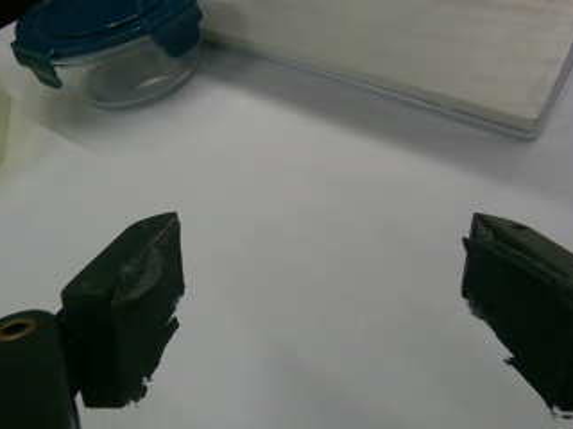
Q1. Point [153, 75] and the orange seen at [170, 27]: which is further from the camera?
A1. orange not found

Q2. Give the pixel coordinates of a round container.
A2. [111, 45]

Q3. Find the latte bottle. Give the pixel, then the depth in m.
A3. not in this picture

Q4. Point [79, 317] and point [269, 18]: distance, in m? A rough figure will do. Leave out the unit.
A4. 0.36

